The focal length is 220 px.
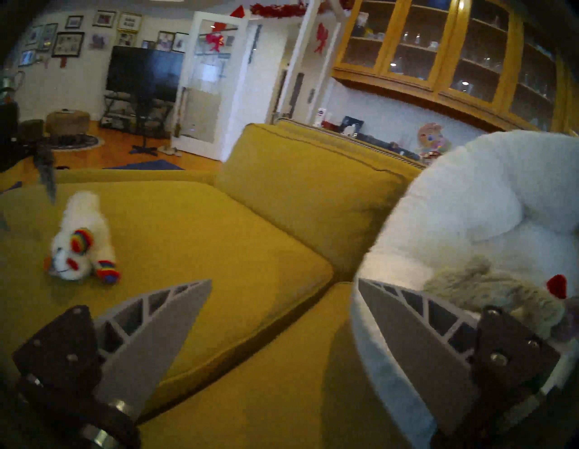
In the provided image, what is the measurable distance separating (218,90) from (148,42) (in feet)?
7.450

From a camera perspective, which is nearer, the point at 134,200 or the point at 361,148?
the point at 134,200

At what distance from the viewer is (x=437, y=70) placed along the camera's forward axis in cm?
123.3

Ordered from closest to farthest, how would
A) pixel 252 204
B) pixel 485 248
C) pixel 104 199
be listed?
pixel 485 248 < pixel 104 199 < pixel 252 204

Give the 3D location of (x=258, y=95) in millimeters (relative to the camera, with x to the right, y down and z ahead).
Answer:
(-414, -1938, 3228)

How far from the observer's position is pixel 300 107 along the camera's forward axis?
80.49 inches

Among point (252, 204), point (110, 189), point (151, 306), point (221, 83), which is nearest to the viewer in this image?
point (151, 306)

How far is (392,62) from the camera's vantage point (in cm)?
143.6

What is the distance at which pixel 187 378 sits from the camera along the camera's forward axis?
0.232 metres

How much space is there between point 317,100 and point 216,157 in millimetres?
1943

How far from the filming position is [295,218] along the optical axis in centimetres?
58.1

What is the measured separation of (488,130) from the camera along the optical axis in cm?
125.8

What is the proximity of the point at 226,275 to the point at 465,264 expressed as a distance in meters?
0.314

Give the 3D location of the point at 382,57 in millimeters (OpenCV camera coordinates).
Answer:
(723, -1223, 1448)

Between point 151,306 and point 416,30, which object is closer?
point 151,306

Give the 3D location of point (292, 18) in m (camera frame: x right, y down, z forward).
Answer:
(0.079, -2.424, 2.263)

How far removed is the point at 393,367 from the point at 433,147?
1.936m

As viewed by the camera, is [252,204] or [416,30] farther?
[416,30]

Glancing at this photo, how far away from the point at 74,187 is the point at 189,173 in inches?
15.60

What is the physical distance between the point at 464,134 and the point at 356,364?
1902 millimetres

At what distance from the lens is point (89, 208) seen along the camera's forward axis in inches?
10.93

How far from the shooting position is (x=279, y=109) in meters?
1.628

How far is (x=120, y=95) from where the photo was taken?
347.5 centimetres
